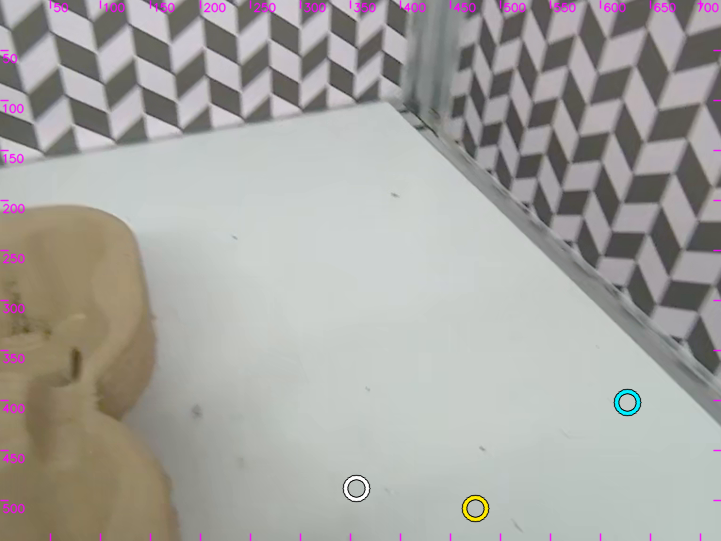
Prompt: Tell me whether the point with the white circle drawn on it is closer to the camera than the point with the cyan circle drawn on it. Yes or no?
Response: yes

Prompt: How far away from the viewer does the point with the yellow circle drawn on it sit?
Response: Maybe 26.2 cm.

